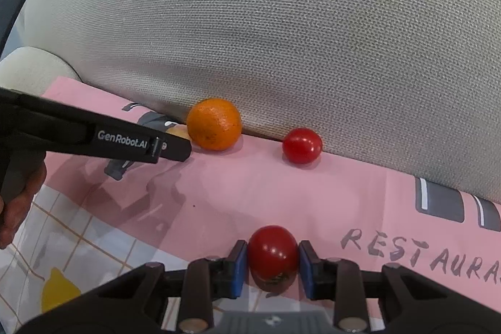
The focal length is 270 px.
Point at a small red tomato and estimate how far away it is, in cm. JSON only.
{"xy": [302, 143], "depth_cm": 20.6}
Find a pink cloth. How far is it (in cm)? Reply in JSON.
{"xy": [361, 212], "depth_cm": 18.1}
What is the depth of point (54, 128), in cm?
8.7
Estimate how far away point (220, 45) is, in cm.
19.8
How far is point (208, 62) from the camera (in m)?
0.211
